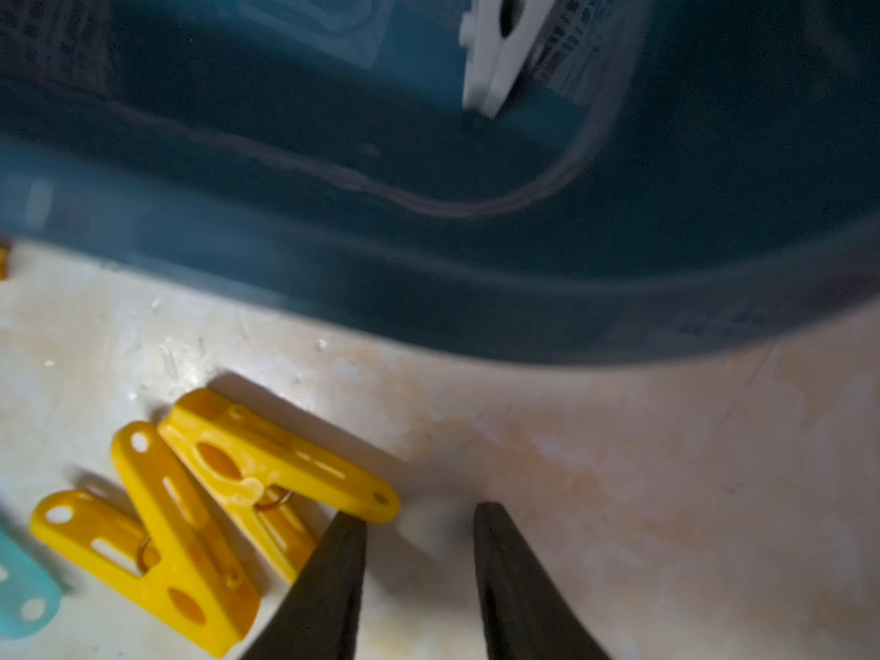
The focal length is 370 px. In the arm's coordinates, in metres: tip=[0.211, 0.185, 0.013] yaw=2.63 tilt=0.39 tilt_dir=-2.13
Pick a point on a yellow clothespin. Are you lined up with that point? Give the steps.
Yellow clothespin: at (183, 578)
Spot straight below the gripper: (414, 528)
Gap right in the picture ≈ -0.054 m
Gap up in the picture ≈ -0.005 m
Picture right, in the arm's axes = (cos(yaw), sin(yaw)) = (cos(2.63), sin(2.63)) = (-0.872, 0.490)
Picture up, in the arm's axes = (-sin(yaw), cos(yaw)) = (-0.490, -0.872)
Move = gap right × picture right + gap up × picture up = -0.054 × (-0.872, 0.490) + (-0.005) × (-0.490, -0.872) = (0.050, -0.022) m
Goal = tip + move = (0.211, 0.185) + (0.050, -0.022) = (0.261, 0.163) m
Distance to move = √(0.050² + (-0.022)²) = 0.055 m
Lined up (within 0.02 m)? 0.055 ≥ 0.02, so no
